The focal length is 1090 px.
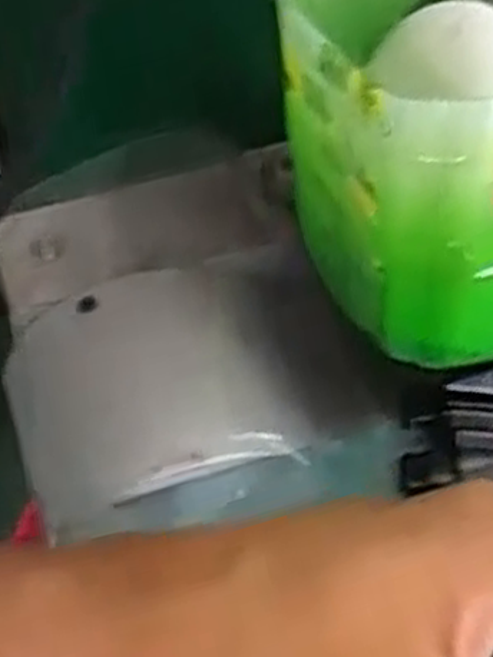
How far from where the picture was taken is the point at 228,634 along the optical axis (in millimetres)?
176

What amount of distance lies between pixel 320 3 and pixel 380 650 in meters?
0.164

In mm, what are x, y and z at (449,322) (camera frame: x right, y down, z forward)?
(51, -2, 271)

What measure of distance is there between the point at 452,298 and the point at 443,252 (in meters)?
0.018

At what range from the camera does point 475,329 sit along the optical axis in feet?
0.898

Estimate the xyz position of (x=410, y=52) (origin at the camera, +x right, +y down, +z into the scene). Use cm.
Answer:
(4.1, -6.9, 26.8)

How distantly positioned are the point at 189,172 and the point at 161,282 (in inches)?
1.96

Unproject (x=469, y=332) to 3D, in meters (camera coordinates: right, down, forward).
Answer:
(0.057, 0.001, 0.274)

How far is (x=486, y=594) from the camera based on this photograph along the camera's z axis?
7.16 inches

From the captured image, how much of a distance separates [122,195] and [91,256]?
0.121ft

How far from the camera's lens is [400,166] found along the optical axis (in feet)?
0.774

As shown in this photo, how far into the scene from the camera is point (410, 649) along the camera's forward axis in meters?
0.174

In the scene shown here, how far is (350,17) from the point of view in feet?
0.919

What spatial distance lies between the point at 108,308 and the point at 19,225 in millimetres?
43

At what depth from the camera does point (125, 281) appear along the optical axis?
1.133 ft

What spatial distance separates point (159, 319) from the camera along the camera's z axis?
0.342m

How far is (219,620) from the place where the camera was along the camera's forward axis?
0.177 meters
